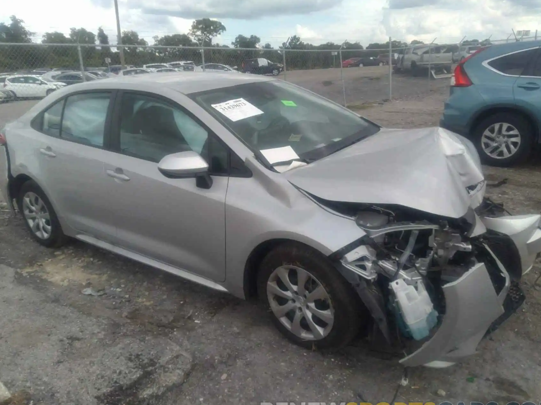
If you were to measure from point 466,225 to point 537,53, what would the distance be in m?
4.61

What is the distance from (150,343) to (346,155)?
180 centimetres

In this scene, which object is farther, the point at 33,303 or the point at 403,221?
the point at 33,303

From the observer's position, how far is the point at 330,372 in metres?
2.78

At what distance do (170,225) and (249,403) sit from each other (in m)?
1.30

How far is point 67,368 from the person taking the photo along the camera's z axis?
2.89 metres

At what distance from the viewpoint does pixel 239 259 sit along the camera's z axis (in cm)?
299

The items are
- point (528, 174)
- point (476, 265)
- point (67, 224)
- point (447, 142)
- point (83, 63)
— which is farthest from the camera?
point (83, 63)

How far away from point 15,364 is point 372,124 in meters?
3.20

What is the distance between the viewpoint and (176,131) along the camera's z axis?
3.33m

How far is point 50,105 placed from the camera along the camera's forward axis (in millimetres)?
4298

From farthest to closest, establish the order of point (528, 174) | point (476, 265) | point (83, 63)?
point (83, 63)
point (528, 174)
point (476, 265)

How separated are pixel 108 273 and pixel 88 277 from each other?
0.55 feet

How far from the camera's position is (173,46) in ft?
32.2

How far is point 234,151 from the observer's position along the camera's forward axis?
9.82ft

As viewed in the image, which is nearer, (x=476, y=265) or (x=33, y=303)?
(x=476, y=265)

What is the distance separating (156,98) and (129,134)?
37cm

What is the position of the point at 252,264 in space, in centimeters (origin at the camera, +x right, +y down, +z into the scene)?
(-12, 39, 300)

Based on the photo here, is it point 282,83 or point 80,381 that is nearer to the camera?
point 80,381

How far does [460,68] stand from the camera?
6.64 m

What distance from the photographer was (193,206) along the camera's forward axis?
3099 millimetres

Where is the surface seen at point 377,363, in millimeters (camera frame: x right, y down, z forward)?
(645, 980, 2854)

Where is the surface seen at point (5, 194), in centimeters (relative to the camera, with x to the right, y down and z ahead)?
(-263, -8, 468)
